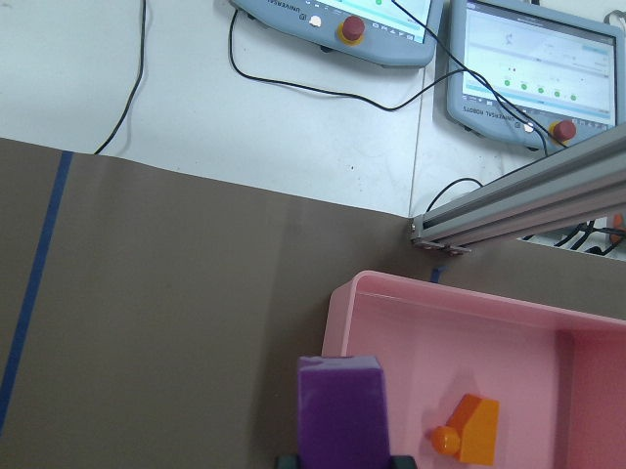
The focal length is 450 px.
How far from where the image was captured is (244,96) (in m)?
0.613

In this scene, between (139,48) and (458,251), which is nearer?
(458,251)

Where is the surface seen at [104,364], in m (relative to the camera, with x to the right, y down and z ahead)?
(-0.197, 0.120, 0.427)

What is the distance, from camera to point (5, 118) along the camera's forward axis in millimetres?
542

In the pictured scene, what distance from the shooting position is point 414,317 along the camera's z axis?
0.499m

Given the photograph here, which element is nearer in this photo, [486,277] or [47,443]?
[47,443]

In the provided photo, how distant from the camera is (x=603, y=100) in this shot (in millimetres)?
705

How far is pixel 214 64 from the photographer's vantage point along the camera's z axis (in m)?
0.611

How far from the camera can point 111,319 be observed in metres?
0.434

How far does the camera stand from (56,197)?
0.440m

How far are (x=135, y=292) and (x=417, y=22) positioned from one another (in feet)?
1.726

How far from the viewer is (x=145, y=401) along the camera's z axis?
42.9cm

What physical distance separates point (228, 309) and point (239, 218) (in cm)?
9.4

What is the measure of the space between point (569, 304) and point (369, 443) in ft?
1.589

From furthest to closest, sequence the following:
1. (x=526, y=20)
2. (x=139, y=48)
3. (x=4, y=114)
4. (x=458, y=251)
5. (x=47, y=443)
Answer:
1. (x=526, y=20)
2. (x=139, y=48)
3. (x=4, y=114)
4. (x=458, y=251)
5. (x=47, y=443)

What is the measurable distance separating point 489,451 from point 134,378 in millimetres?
360

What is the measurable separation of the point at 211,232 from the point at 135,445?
21.3cm

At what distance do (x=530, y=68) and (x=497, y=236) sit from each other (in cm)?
38.6

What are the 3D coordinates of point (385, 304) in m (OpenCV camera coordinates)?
(0.078, 0.073, 0.493)

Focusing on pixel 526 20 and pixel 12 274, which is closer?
pixel 12 274

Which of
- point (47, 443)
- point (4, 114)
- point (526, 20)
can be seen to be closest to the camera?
point (47, 443)

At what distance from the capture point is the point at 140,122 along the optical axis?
0.578m

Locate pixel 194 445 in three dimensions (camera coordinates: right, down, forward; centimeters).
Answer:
(-11.4, 19.8, 43.3)
